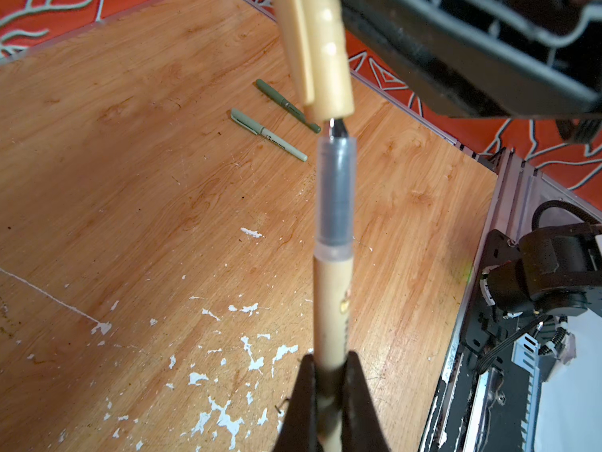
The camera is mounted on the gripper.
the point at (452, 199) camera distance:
445 millimetres
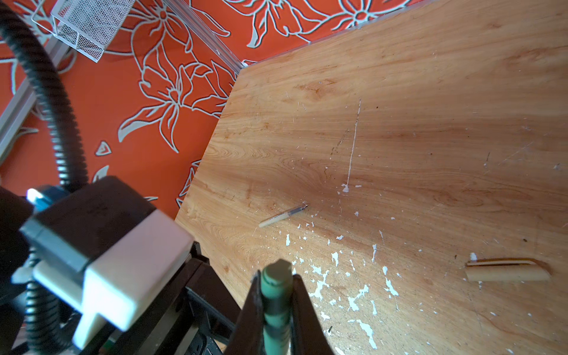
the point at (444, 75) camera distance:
308 millimetres
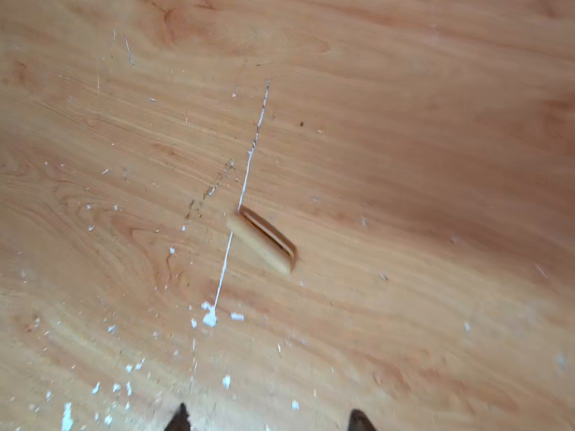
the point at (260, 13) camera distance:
287 millimetres
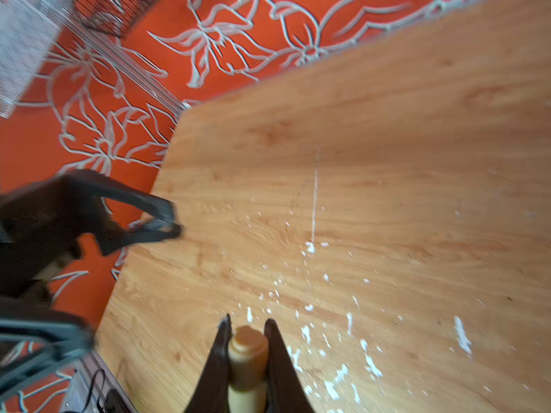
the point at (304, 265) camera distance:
352 millimetres
